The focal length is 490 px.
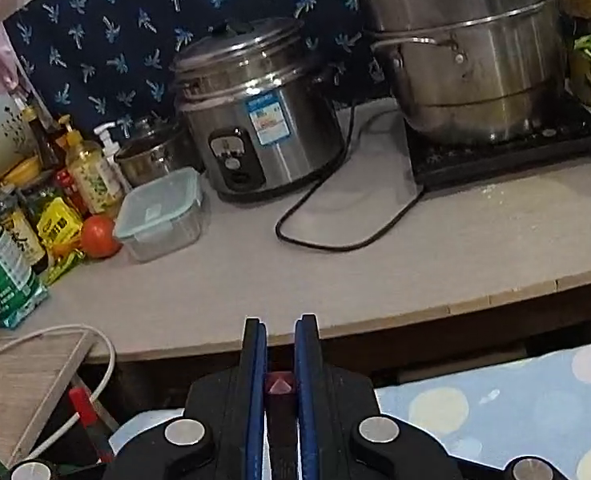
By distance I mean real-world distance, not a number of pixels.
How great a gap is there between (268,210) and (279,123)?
140 mm

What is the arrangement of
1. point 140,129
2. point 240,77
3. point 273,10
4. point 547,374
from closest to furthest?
1. point 547,374
2. point 240,77
3. point 273,10
4. point 140,129

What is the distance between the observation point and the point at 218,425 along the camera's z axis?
0.084m

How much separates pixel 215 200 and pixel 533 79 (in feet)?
1.865

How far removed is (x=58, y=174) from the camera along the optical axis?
92.3cm

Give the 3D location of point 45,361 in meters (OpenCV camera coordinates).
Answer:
(-0.324, 0.163, 0.577)

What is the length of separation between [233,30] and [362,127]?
1.071 feet

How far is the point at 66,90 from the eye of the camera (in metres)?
1.065

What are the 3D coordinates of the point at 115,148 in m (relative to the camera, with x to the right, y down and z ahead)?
(-0.391, -0.196, 1.019)

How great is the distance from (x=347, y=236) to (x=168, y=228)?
0.278 metres

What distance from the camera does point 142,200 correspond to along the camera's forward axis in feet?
2.685

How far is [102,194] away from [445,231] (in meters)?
0.684

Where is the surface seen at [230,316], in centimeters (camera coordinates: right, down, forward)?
(-7.8, 9.1, 58.8)

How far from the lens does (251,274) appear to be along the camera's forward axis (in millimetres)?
647

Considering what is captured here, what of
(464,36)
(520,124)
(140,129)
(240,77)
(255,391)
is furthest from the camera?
(140,129)

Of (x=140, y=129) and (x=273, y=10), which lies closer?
(x=273, y=10)

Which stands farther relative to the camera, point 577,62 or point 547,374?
point 577,62

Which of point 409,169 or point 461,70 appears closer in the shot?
point 461,70

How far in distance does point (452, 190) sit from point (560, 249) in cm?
19.8

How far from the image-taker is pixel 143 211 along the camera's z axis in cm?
78.1

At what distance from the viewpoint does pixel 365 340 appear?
0.577 m

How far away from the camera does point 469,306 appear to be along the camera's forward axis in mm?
479

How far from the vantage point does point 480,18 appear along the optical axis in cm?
51.8
